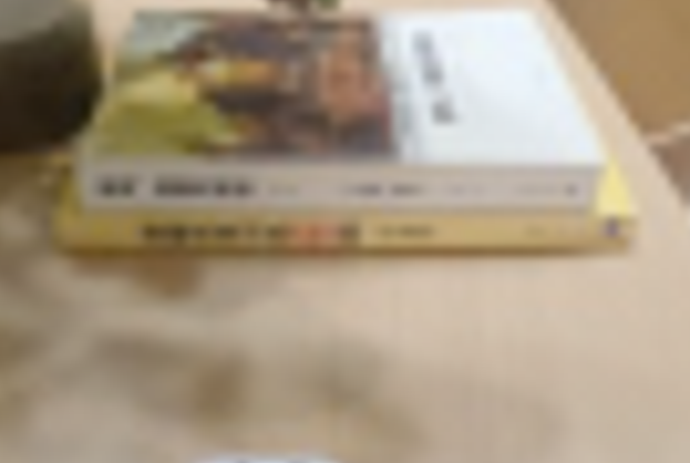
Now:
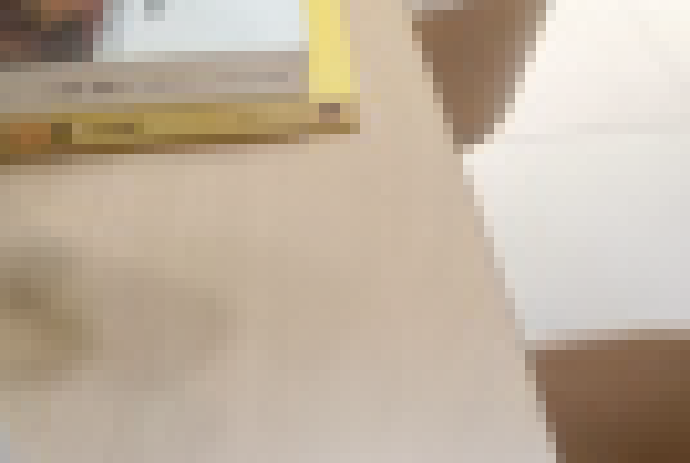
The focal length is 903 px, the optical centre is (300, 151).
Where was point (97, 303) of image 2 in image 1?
[419, 403]
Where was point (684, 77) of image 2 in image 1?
out of view
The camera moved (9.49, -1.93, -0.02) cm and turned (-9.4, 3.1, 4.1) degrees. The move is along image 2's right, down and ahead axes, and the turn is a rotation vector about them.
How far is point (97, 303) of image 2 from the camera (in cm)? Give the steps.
In image 1: (419, 403)
Lens distortion: too large to triangulate
Depth by eye ≈ 29.4 cm
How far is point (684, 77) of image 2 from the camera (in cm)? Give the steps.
In image 1: out of view, so can't triangulate
Depth by eye ≈ 163.3 cm
